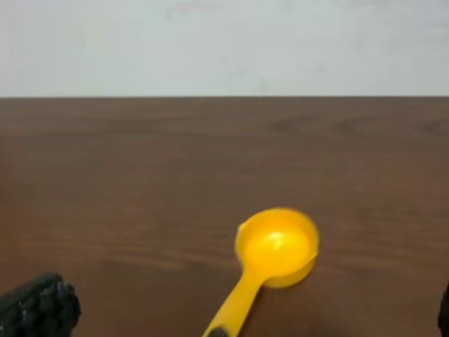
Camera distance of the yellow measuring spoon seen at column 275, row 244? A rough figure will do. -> 0.33 m.
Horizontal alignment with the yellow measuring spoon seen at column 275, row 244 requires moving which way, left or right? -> Right.
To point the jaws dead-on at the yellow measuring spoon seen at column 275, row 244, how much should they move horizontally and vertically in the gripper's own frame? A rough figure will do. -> Right by 0.01 m, down by 0.14 m.
